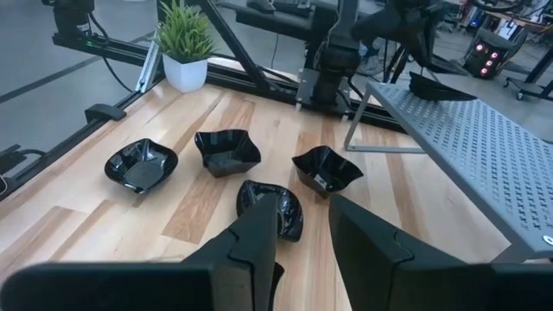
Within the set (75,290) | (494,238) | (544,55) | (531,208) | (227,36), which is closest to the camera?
(75,290)

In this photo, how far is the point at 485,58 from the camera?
402.2cm

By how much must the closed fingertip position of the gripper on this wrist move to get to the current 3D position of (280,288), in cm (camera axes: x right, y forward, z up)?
(-0.7, 19.0, -12.5)

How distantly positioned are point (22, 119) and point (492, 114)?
227.9 centimetres

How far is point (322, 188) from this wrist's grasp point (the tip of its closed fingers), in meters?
0.308

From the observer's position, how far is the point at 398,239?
0.068m

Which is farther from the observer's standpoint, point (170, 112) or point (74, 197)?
point (170, 112)

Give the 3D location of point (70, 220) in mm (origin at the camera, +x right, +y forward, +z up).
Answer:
(-235, 312, -74)

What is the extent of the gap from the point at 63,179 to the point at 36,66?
2564 millimetres

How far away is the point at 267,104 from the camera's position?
0.618 metres

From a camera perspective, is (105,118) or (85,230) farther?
(105,118)

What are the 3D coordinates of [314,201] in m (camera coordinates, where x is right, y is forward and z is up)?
(0.056, 0.413, -0.069)

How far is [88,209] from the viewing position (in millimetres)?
328

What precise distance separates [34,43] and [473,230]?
3420 millimetres

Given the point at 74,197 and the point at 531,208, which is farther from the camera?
the point at 74,197

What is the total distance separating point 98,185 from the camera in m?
0.358

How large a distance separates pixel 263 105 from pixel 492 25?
558.4 cm

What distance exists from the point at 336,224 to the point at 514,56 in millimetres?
5900

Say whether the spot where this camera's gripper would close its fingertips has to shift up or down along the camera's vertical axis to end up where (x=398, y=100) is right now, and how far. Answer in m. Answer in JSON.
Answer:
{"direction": "up", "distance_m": 0.102}

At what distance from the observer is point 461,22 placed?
193.28 inches

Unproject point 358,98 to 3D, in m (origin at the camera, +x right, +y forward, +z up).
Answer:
(0.191, 0.656, 0.136)

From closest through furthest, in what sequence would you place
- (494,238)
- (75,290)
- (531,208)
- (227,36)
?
(75,290), (531,208), (494,238), (227,36)

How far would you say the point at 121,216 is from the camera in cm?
32.9

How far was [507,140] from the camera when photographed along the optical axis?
38.5 centimetres

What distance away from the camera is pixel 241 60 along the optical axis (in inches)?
23.85

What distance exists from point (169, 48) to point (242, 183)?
0.315m

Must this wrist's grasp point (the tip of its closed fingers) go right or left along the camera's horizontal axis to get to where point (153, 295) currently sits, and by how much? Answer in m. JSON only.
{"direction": "left", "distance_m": 0.026}
